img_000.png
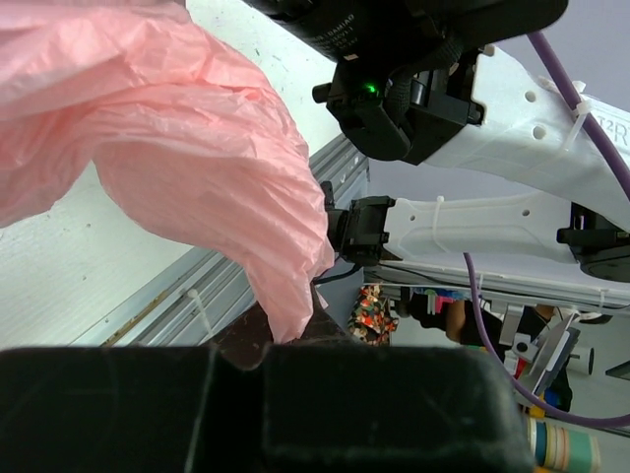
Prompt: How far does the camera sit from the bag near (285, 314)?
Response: ~10.2 centimeters.

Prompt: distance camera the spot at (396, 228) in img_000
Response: ~48.0 centimeters.

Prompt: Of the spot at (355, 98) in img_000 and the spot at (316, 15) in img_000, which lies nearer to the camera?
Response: The spot at (316, 15) in img_000.

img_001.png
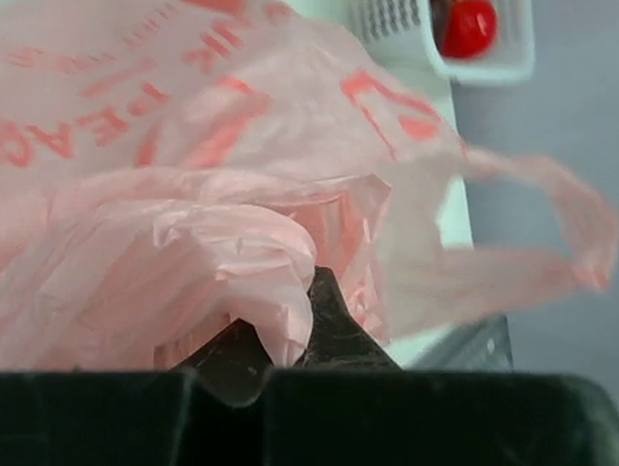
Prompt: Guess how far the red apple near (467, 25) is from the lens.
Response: ~62.6 centimeters.

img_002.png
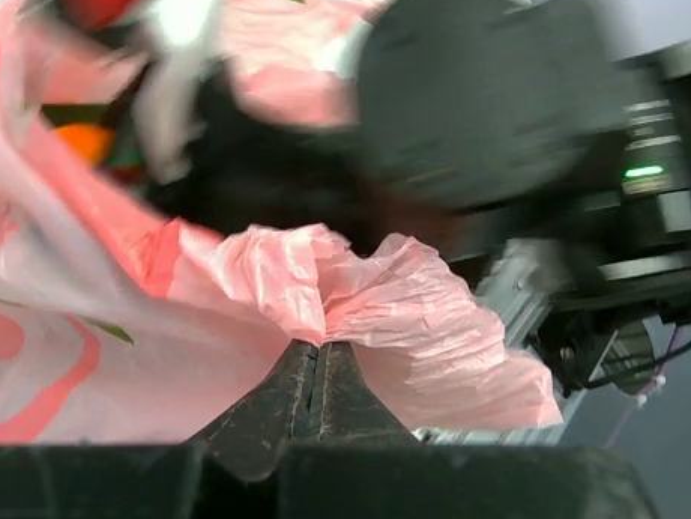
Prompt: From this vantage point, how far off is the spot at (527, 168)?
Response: ~13.2 centimeters.

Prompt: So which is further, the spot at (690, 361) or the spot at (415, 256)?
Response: The spot at (690, 361).

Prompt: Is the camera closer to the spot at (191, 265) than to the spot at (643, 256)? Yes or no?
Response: Yes.

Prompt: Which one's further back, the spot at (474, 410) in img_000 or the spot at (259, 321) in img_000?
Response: The spot at (259, 321) in img_000.

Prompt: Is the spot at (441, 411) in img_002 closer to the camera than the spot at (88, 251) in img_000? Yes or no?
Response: Yes.

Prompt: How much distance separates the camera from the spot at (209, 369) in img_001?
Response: ~8.4 centimeters.

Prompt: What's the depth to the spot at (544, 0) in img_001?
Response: ~67.0 centimeters.

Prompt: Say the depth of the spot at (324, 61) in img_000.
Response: ~58.3 centimeters.

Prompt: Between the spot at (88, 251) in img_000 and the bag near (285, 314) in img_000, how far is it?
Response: ~23.0 centimeters.

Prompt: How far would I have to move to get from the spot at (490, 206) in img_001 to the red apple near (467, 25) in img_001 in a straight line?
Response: ~26.6 centimeters.

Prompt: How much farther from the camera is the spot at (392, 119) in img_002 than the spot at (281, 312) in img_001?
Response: 2.9 centimeters.

